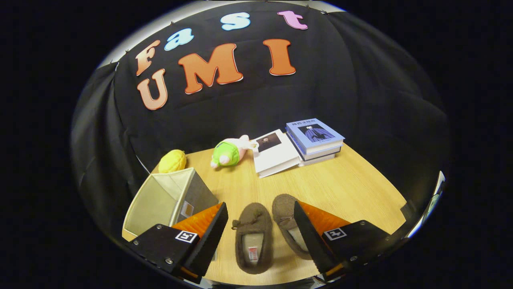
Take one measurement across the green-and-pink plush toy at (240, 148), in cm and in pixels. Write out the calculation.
True span ≈ 17.7 cm
Edges: (212, 155), (257, 145)
Span in the image = √((257 - 212)² + (155 - 145)²) = 46 px
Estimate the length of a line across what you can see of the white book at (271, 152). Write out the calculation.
True span ≈ 16.4 cm
Edges: (253, 160), (293, 144)
Span in the image = √((293 - 253)² + (160 - 144)²) = 43 px
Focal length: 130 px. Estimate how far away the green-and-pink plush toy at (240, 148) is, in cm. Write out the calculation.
Distance = focal length · true span / span in the image = 130 · 17.7 / 46 = 50.0 cm
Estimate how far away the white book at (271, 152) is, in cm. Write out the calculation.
Distance = focal length · true span / span in the image = 130 · 16.4 / 43 = 49.6 cm
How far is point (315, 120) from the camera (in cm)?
59.9
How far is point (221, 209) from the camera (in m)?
0.122
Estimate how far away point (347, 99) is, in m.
0.678
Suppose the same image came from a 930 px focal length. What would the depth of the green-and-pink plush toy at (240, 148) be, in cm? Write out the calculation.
Distance = focal length · true span / span in the image = 930 · 17.7 / 46 = 357.8 cm
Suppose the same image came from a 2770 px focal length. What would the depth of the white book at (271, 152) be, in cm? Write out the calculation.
Distance = focal length · true span / span in the image = 2770 · 16.4 / 43 = 1056.5 cm
